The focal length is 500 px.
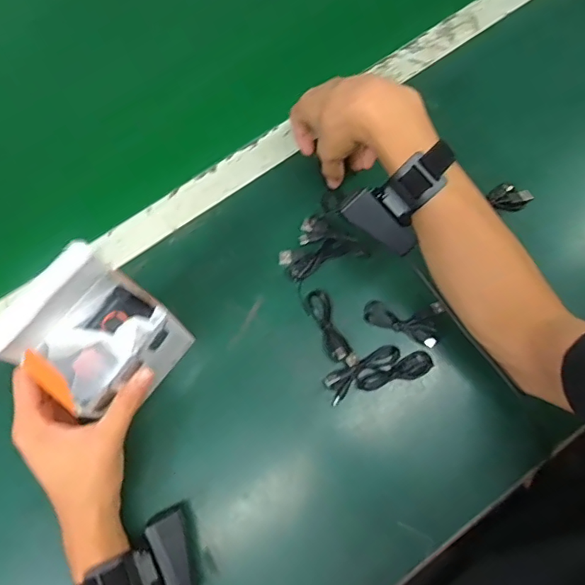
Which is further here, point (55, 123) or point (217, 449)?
point (55, 123)

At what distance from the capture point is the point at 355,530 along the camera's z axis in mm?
446

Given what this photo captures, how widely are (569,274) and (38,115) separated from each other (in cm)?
75.6

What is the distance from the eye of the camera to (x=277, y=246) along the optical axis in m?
0.51

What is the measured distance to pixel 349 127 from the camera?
1.356ft

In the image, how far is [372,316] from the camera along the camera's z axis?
19.36 inches

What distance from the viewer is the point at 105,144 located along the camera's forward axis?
759 mm

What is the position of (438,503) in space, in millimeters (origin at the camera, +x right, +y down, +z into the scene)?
(129, 187, 444)

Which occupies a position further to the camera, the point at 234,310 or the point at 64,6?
the point at 64,6

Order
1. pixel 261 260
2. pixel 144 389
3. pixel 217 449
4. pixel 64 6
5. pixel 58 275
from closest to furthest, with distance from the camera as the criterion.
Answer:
1. pixel 58 275
2. pixel 144 389
3. pixel 217 449
4. pixel 261 260
5. pixel 64 6

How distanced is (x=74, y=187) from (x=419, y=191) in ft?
1.86

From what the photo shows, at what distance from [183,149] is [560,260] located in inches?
22.15

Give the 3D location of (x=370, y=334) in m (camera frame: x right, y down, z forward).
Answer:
(0.079, 0.042, 0.503)

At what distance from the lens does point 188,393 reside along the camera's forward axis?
47.3cm

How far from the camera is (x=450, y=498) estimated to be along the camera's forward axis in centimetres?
44.3

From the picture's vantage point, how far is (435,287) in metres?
0.45

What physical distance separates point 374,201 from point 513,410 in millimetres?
225

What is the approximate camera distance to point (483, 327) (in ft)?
1.41

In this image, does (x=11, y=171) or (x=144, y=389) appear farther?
(x=11, y=171)

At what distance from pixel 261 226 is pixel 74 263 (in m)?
0.22

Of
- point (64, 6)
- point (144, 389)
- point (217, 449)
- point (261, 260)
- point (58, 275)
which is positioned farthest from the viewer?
point (64, 6)

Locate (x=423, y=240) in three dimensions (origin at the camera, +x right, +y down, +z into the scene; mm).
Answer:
(114, -45, 436)

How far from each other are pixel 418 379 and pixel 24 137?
64.0 centimetres
